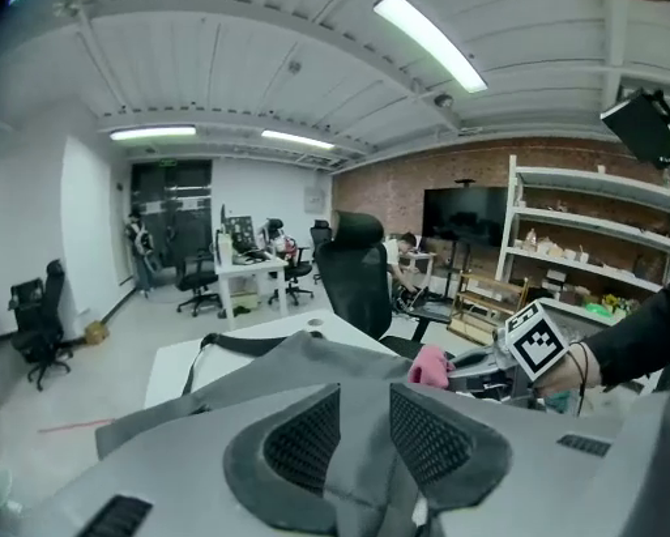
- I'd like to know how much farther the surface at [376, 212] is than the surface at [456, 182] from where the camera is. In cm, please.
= 191
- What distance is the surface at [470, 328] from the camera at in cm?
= 181
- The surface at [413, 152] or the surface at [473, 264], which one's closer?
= surface at [473, 264]
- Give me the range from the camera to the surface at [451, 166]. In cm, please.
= 276
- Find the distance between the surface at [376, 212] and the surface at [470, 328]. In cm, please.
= 317
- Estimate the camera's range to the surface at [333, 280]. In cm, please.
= 82
